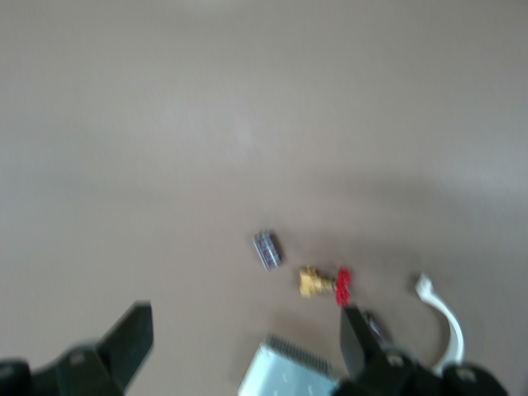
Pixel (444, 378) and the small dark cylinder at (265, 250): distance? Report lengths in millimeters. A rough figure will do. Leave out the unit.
372
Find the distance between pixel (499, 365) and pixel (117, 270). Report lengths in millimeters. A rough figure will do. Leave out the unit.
605
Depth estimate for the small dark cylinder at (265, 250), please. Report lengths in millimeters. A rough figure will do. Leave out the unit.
465
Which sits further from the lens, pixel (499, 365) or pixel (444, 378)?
pixel (499, 365)
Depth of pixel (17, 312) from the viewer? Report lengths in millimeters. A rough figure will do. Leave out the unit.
574
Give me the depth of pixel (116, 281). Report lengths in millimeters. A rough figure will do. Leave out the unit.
537
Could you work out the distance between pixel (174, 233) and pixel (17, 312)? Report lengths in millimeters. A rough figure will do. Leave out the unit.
344
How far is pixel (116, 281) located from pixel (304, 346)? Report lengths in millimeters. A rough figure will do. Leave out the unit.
329
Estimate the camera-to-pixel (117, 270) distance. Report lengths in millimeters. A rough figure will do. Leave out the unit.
534
